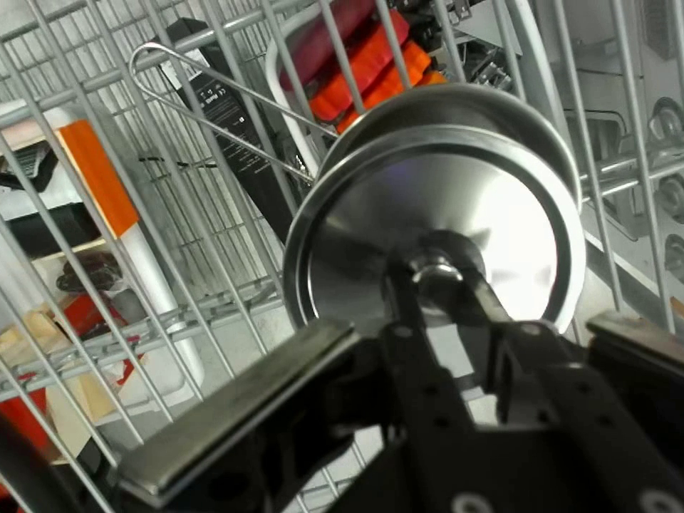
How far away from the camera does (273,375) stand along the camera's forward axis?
10.9 centimetres

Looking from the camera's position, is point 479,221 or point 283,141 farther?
point 283,141

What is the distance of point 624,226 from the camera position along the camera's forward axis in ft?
2.165

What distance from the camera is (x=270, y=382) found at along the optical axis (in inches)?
4.18

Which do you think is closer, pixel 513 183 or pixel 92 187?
pixel 513 183

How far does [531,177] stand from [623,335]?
0.075 metres

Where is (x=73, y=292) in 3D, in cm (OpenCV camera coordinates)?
(-34.7, 4.6, 67.9)

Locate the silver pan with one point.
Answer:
[463, 104]

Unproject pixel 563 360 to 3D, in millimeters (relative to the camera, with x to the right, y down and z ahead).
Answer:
(47, 22, 110)

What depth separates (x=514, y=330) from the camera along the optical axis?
12.6 cm

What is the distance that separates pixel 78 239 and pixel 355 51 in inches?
15.30

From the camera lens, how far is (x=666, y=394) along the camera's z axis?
0.106 m

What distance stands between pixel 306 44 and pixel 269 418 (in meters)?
0.514

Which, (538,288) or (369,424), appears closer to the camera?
(369,424)

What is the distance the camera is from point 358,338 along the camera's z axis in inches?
4.95

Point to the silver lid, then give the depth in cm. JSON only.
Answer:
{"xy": [377, 192], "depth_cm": 18.5}

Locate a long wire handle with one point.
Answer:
(213, 78)

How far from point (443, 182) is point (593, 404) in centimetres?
10.5

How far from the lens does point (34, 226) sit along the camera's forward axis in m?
0.618

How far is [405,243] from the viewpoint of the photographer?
18.9 centimetres
